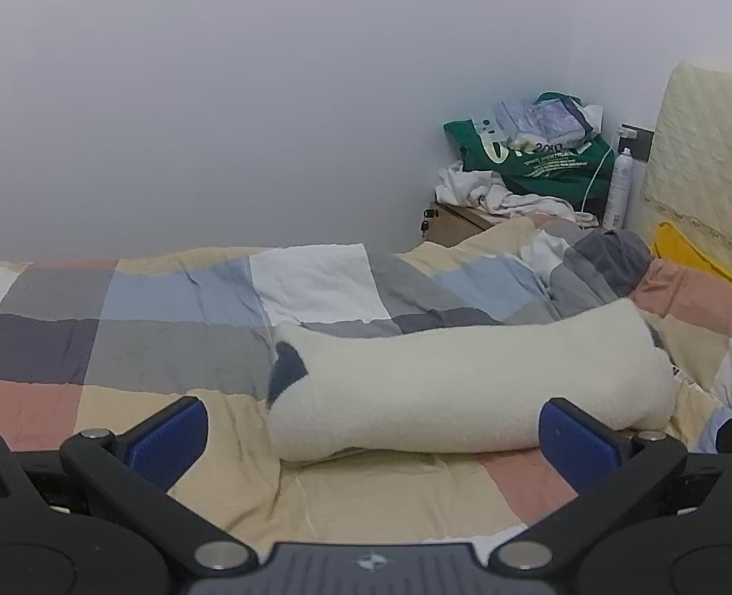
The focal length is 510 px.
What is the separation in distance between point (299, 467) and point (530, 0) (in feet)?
4.772

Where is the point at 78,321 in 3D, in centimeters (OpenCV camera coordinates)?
(-42.8, 3.8, 68.2)

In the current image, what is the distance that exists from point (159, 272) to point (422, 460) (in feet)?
1.888

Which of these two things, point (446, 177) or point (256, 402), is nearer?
point (256, 402)

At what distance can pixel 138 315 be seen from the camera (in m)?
0.722

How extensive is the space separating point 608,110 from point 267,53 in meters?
0.993

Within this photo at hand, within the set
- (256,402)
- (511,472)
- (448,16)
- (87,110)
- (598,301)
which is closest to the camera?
(511,472)

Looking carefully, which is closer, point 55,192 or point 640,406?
point 640,406

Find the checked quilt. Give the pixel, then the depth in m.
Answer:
(32, 347), 0.602 m

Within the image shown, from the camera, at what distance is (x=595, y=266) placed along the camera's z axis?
0.850 m

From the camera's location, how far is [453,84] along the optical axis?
1.378 metres

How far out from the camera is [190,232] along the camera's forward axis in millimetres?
1328

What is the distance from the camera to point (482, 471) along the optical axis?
1.669 feet

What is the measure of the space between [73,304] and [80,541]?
2.577 feet

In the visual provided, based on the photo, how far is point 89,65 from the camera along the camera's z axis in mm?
1055

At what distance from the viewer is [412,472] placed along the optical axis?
1.660 feet

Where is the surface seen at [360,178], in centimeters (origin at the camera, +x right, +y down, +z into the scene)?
(-1.7, -33.3, 142.0)

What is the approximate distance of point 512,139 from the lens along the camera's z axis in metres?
1.282
